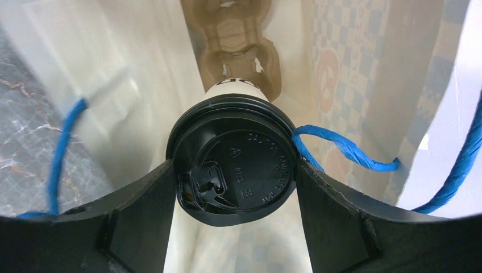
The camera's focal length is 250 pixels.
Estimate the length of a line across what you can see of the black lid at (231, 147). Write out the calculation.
Physical size ≈ 8.3 cm
Edge pixels: (221, 95), (246, 222)
Size in pixels = √((246 - 221)² + (222 - 95)²) = 129 px
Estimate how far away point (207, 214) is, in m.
0.155
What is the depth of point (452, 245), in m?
0.044
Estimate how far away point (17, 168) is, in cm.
25.9
